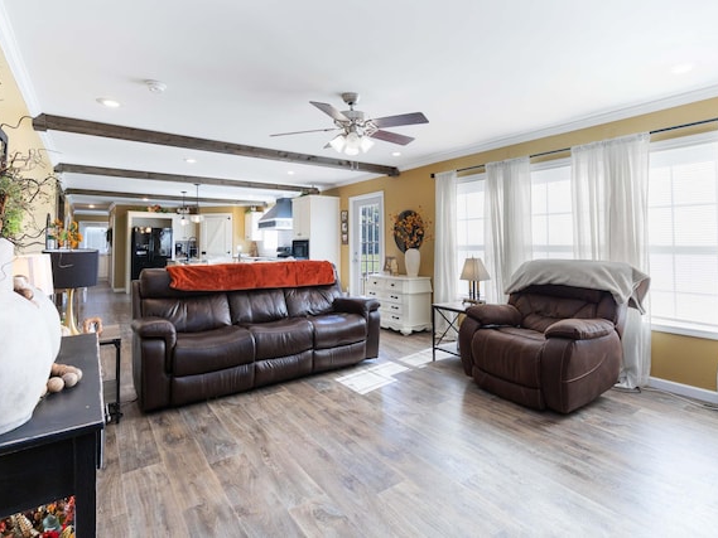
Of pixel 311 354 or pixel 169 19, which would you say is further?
pixel 311 354

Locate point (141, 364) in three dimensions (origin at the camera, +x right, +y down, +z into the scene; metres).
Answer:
(-1.59, 0.70, 2.88)

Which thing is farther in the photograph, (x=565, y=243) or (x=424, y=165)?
(x=424, y=165)

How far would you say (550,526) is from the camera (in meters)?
1.72

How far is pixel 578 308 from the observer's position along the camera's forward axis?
341cm

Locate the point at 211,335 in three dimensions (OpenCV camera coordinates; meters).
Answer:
(-1.25, 0.57, 3.31)

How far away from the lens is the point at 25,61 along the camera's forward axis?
2683 millimetres

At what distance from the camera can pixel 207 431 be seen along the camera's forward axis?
2.67 m

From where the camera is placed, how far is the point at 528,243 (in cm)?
424

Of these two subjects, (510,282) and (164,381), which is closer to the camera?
(164,381)

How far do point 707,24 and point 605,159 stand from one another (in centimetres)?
145

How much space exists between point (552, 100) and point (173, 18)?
9.69 ft

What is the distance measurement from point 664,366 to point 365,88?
3487 millimetres

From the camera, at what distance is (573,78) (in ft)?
9.50

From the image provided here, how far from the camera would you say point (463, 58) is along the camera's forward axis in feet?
8.56

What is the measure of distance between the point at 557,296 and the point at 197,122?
3944 mm

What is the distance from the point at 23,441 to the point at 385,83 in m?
2.95

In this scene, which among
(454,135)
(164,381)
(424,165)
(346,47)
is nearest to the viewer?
(346,47)

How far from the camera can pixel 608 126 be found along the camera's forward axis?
143 inches

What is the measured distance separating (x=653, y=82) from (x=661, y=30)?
0.85 m

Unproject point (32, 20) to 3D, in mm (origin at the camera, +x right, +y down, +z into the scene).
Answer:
(-1836, -1399, 2225)

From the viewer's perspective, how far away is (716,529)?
5.52ft

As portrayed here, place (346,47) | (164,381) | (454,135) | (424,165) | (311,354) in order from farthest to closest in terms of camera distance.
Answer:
(424,165) > (454,135) > (311,354) > (164,381) > (346,47)
